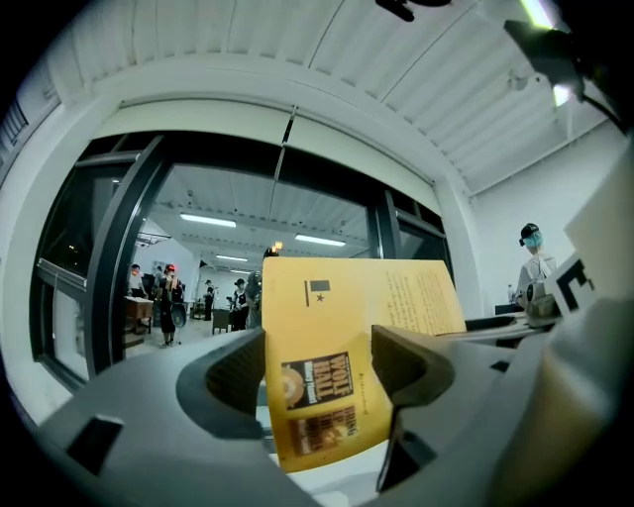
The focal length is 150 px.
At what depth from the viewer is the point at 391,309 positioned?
0.410 ft

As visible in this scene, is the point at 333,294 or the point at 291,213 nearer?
the point at 333,294

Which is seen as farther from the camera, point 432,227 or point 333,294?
point 432,227

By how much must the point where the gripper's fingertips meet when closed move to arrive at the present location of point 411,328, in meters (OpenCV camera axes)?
(0.086, 0.018, 0.013)

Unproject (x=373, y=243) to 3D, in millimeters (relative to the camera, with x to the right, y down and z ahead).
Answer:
(449, -95, 1103)

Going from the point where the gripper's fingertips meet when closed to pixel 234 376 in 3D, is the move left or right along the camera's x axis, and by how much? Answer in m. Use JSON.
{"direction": "left", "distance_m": 0.054}

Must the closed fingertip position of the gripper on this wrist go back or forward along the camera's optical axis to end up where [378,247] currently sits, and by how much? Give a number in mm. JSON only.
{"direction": "forward", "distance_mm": 938}

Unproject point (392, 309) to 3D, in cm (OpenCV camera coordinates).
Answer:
(7.2, 5.0, 12.5)

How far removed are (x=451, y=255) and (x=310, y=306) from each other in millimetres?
1787

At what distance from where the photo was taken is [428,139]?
1185 mm

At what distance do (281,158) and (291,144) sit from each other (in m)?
0.38

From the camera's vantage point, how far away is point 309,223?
3.28m

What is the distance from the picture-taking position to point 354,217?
9.686ft

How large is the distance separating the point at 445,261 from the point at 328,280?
1.73 m

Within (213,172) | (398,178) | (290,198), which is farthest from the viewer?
(290,198)

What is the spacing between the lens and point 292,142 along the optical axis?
2.532 feet

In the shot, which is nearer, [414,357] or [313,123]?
[414,357]

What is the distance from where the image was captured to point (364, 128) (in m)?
1.01

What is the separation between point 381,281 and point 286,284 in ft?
0.28

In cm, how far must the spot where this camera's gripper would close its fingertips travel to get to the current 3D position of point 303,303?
2.4

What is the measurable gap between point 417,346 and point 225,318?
4.95 meters

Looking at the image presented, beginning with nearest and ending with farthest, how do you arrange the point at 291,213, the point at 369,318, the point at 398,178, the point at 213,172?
the point at 369,318
the point at 398,178
the point at 213,172
the point at 291,213

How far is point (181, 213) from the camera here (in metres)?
2.23

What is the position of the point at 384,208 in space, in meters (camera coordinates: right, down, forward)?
(0.520, -0.355, 1.037)

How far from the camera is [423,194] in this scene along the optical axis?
1.25 metres

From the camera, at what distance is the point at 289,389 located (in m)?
0.09

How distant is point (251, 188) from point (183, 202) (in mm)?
1682
